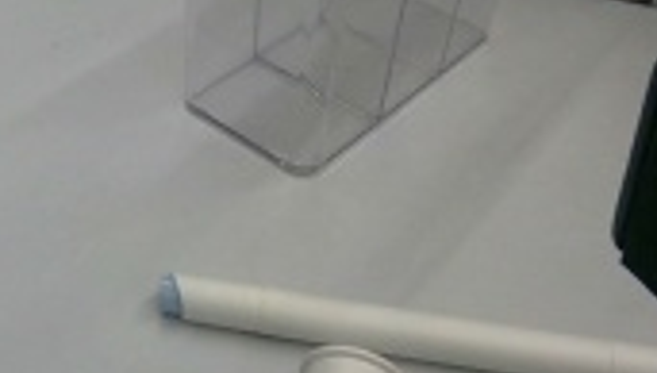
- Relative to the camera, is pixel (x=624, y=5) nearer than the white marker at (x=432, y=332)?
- No
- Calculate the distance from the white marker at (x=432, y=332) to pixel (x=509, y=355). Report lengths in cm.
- 2.0 cm
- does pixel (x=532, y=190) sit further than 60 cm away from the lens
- No
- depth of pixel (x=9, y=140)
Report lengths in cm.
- 28.3 cm
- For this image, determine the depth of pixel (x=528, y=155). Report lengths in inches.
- 12.3 in
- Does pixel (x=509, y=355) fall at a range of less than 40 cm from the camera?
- Yes
